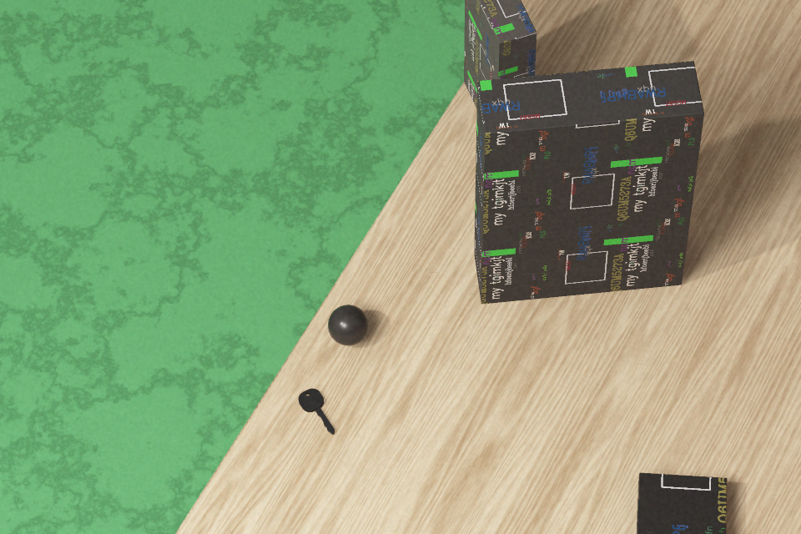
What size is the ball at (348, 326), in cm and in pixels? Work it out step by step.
Physical span: about 3.9 cm
Endpoints: (348, 304), (348, 345)
Span in the image = 345 - 304 = 41 px
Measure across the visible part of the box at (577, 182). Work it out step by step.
Physical span: about 20.5 cm
Endpoints: (476, 192), (696, 172)
Span in the image = sqrt((696 - 476)^2 + (192 - 172)^2) = 221 px
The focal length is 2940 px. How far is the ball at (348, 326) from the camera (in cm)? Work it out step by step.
Depth = focal length * physical span / span in the image = 2940 * 3.9 / 41 = 279.7 cm
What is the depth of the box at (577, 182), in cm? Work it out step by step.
Depth = focal length * physical span / span in the image = 2940 * 20.5 / 221 = 272.7 cm
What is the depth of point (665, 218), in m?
2.778
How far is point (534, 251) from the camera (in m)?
2.803
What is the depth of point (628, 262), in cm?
283.8
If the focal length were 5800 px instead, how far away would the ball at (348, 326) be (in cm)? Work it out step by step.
Depth = focal length * physical span / span in the image = 5800 * 3.9 / 41 = 551.7 cm
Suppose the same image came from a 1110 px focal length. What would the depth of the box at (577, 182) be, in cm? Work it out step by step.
Depth = focal length * physical span / span in the image = 1110 * 20.5 / 221 = 103.0 cm
